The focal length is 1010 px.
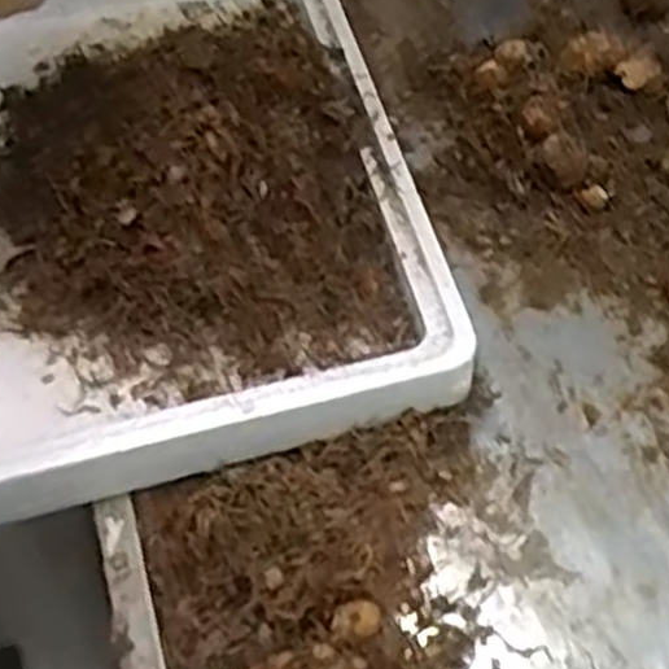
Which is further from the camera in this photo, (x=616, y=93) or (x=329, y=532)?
(x=616, y=93)

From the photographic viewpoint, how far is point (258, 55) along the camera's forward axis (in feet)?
2.377

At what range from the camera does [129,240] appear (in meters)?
0.633

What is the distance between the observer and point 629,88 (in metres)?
0.733

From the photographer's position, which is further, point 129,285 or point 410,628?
point 129,285

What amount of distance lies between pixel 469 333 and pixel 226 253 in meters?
0.158

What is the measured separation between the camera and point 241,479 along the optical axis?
575 mm

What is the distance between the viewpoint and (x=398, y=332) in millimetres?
614

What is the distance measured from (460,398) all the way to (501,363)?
0.046 meters

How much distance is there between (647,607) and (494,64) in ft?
1.364

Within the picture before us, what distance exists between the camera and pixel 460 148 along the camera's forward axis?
28.52 inches

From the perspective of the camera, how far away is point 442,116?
0.749 meters

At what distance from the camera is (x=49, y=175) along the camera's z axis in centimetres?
69.0

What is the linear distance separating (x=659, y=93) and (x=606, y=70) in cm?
4.4

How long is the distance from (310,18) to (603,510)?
46.5 centimetres

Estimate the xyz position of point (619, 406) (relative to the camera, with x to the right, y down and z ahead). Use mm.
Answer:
(170, 44, 598)

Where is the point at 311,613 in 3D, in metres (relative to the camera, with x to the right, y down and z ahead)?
(-0.009, 0.138, 0.532)

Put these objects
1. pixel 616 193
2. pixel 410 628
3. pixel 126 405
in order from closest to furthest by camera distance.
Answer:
pixel 410 628 < pixel 126 405 < pixel 616 193

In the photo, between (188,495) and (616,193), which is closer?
(188,495)

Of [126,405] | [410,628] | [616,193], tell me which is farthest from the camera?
[616,193]

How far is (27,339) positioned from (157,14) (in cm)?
34.1

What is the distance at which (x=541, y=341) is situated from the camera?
2.072 feet

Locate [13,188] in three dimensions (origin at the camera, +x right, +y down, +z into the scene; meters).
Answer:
(-0.211, -0.099, 0.712)
